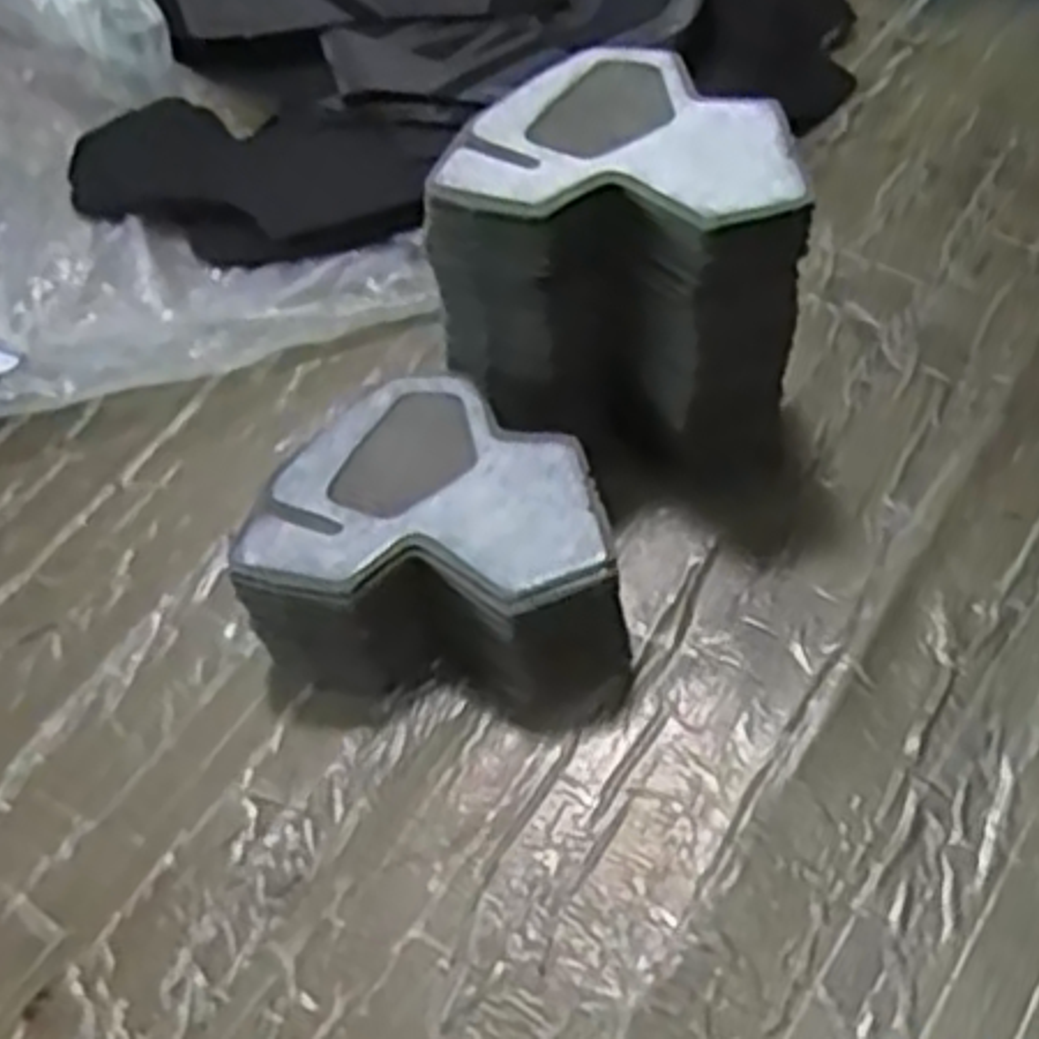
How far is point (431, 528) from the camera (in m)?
0.437
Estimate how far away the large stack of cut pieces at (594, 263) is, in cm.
48.5
